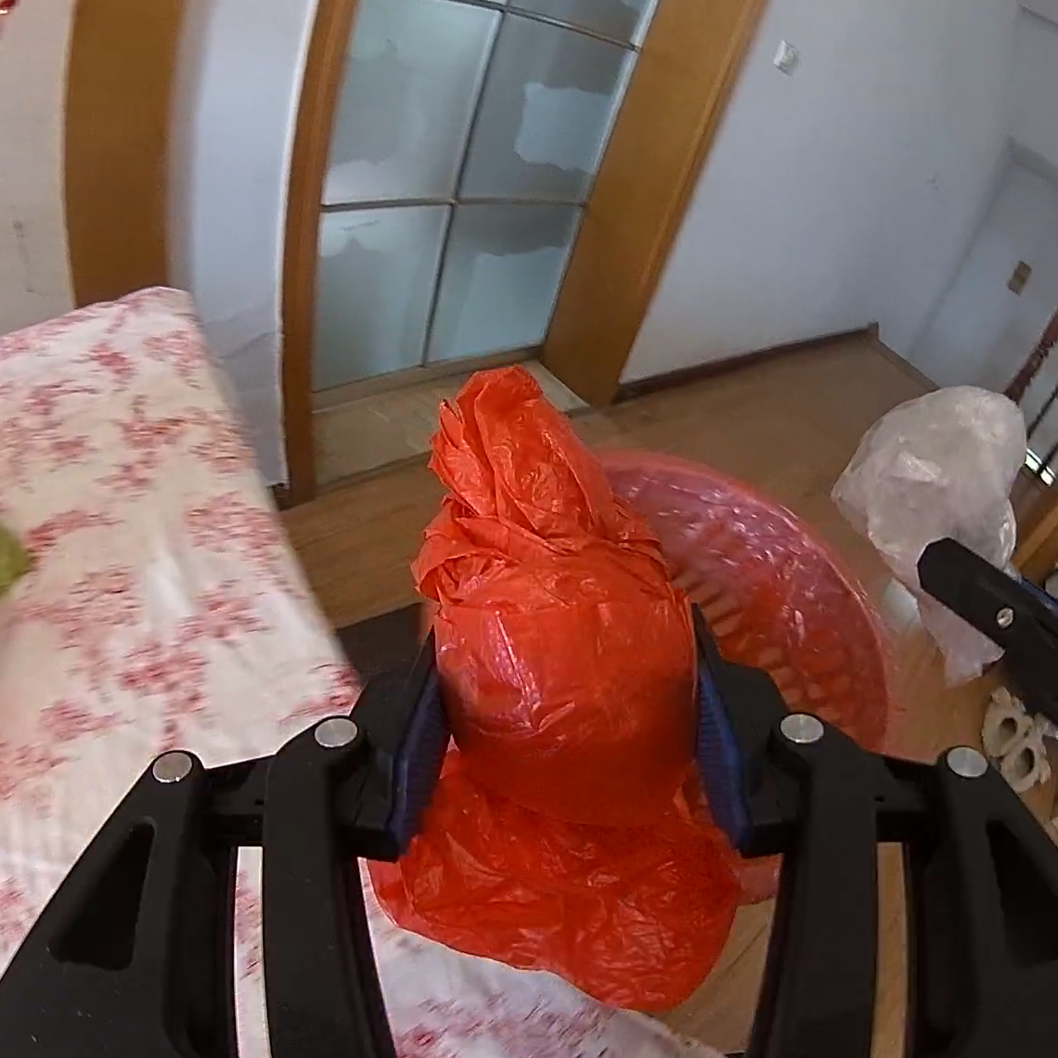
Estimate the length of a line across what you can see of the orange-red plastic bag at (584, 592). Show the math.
Physical size ≈ 4.6 cm
Edge pixels: (435, 629), (666, 573)
Apparent size = sqrt((666 - 435)^2 + (629 - 573)^2) = 238 px
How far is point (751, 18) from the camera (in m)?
1.010
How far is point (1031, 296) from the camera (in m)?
3.468
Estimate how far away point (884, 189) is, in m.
2.166
